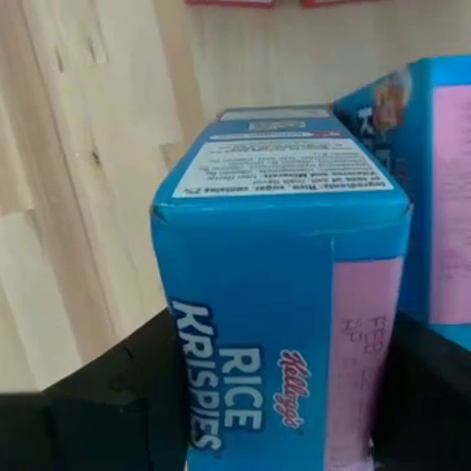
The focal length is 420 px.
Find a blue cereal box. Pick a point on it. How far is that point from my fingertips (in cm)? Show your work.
Where the fingertips would meet: at (273, 310), depth ≈ 10.9 cm
Blue cereal box: at (279, 216), depth ≈ 6.3 cm
Ahead = object depth - fingertip depth = 6.3 - 10.9 = -4.6 cm
Right of the fingertips ≈ -0.4 cm
Down from the fingertips ≈ -2.2 cm
Distance = √(ahead² + right² + down²) = √((-4.6)² + (-0.4)² + (-2.2)²) = 5.1 cm
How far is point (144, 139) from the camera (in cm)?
35.0
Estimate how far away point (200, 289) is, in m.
0.068
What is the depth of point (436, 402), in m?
0.065
